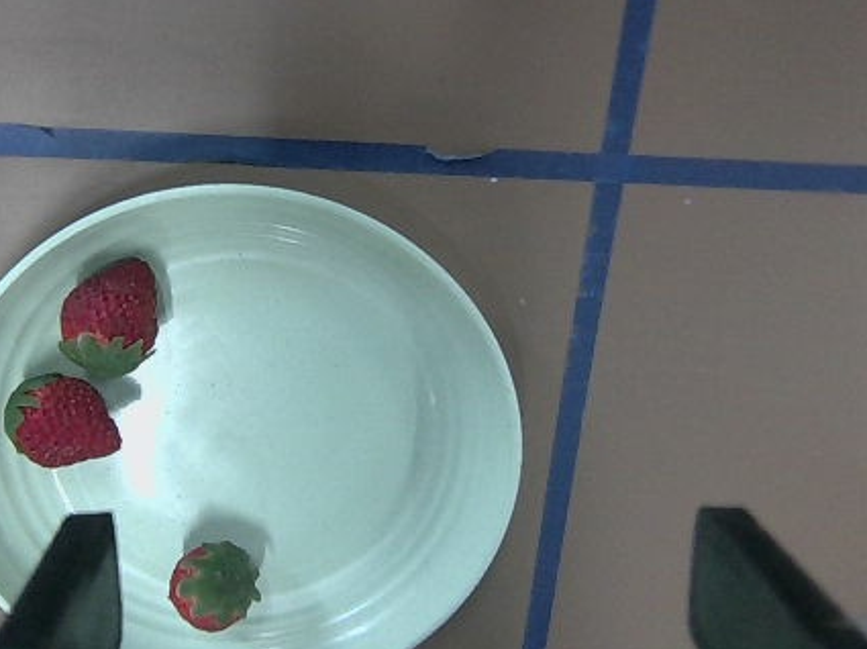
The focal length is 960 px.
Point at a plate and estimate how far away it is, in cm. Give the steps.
Location: (315, 415)
Edges: (0, 284), (464, 599)
Size in pixels = √((464 - 0)² + (599 - 284)²) = 561 px
Real size ≈ 19.5 cm
Distance from the camera = focal length · real size / size in pixels = 960 · 19.5 / 561 = 33.4 cm
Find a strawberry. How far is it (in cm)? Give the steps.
Location: (58, 415)
Edges: (6, 432), (105, 407)
Size in pixels = √((105 - 6)² + (432 - 407)²) = 102 px
Real size ≈ 3.2 cm
Distance from the camera = focal length · real size / size in pixels = 960 · 3.2 / 102 = 30.1 cm
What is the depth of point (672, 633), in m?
0.39
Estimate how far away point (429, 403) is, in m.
0.34
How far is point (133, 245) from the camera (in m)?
0.31
